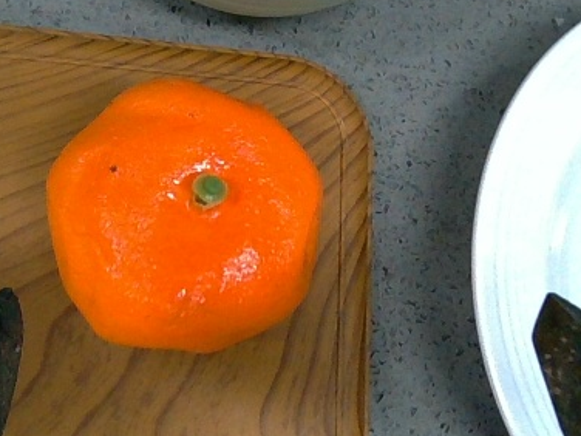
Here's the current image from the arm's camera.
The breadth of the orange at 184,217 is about 7 centimetres.
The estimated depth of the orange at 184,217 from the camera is 14 centimetres.
